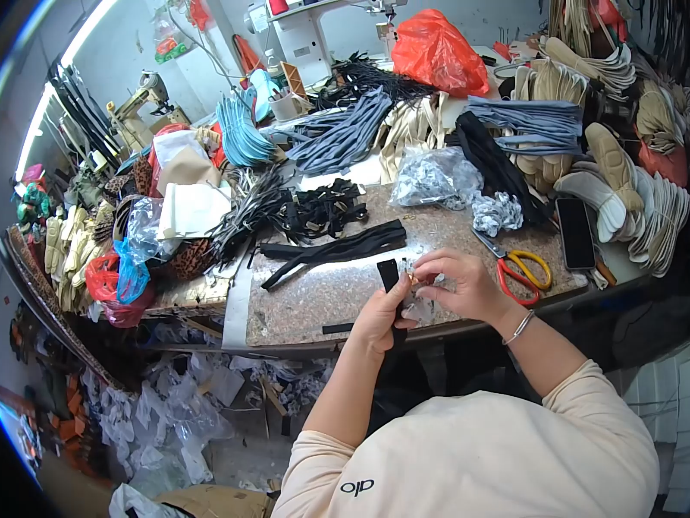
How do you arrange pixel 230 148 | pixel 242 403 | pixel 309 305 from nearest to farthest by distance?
pixel 309 305 → pixel 230 148 → pixel 242 403

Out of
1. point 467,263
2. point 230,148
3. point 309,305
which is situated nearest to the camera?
point 467,263

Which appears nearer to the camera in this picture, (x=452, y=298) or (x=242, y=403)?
(x=452, y=298)

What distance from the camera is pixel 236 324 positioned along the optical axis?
0.541 metres

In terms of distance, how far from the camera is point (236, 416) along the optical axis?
116.0 cm

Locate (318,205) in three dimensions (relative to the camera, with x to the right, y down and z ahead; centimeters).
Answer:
(-6.1, -11.8, 57.9)

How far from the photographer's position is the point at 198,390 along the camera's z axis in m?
1.192

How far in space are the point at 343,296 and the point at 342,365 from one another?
163mm

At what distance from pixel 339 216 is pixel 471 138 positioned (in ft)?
1.160

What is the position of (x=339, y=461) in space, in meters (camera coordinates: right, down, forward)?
(-0.014, 0.250, 0.259)

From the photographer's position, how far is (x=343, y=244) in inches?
20.52

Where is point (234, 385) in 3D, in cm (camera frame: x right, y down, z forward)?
(-58.8, 65.5, 118.8)

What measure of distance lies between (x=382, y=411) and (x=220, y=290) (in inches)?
17.80

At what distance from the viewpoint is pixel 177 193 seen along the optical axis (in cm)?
63.0

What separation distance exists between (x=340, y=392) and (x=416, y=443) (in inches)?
5.46

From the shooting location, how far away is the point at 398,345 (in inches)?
21.91

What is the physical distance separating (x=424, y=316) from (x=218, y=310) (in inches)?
20.49

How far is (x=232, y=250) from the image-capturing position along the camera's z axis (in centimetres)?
61.4

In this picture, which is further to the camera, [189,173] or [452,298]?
[189,173]

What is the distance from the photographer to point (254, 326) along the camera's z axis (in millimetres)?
507

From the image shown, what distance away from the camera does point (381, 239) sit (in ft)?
1.678

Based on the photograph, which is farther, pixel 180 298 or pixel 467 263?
pixel 180 298

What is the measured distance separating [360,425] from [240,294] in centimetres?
38.4
